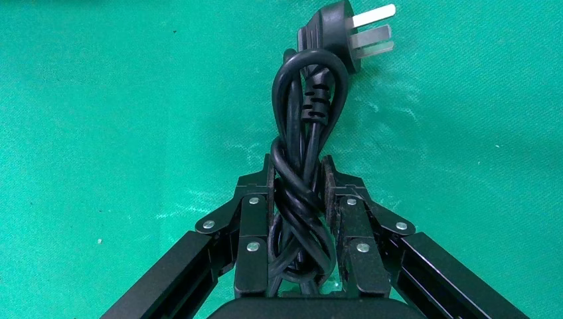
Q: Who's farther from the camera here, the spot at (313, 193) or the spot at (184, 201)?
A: spot at (184, 201)
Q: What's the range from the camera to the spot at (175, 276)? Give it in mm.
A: 86
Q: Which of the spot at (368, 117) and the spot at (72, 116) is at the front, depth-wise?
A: spot at (368, 117)
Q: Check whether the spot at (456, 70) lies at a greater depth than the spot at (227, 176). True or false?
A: False.
